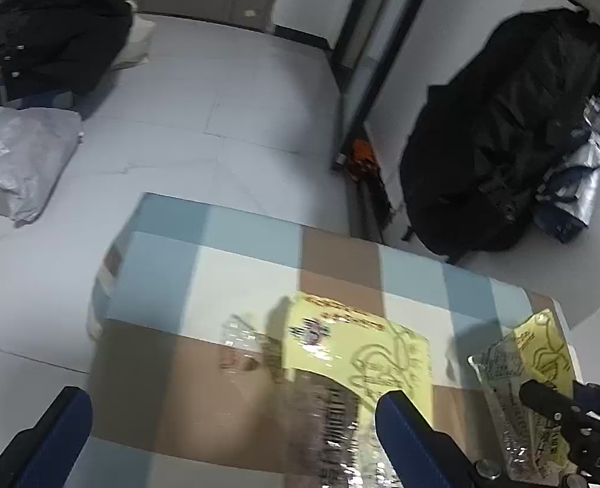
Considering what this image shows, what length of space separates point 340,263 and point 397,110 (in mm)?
889

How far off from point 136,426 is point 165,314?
0.06m

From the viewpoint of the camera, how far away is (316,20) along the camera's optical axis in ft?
6.49

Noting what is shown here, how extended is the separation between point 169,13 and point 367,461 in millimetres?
2439

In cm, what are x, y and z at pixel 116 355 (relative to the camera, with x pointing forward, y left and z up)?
(15.2, 8.7, -5.2)

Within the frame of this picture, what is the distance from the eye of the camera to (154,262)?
7.64 inches

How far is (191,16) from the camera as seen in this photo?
6.189 feet

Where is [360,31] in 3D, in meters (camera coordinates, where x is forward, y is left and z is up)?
(1.622, -0.353, 1.087)

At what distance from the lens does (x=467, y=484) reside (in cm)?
6.2

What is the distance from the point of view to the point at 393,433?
0.10 meters

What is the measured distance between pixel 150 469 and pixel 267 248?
14.6 centimetres

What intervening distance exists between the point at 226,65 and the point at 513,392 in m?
1.58

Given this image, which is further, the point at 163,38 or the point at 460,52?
the point at 163,38

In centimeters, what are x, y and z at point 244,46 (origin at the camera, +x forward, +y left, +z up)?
(169.0, 23.6, 103.8)

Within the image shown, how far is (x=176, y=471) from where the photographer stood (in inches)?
5.07

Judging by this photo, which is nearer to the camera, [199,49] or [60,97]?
[60,97]

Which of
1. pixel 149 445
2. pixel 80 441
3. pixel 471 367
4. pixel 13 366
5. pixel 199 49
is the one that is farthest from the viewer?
pixel 199 49

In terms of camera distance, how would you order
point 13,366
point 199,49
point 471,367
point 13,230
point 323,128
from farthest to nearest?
point 199,49 > point 323,128 > point 13,230 > point 13,366 > point 471,367

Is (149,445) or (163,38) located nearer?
(149,445)

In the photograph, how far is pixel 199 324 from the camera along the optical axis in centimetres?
18.0

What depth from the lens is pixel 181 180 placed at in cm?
85.4

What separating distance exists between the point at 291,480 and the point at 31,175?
0.74m

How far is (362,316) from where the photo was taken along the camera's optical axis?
19.0 cm
